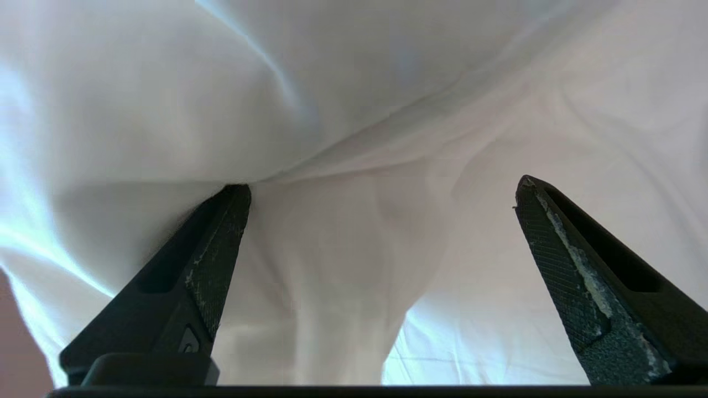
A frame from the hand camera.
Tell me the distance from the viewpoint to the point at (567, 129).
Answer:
187 mm.
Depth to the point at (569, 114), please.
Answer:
185 mm.
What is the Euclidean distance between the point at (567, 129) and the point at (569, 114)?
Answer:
8 mm.
